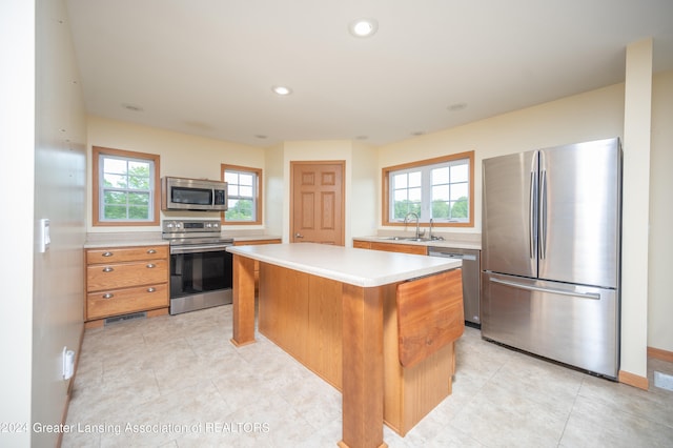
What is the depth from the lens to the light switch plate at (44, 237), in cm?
107.4
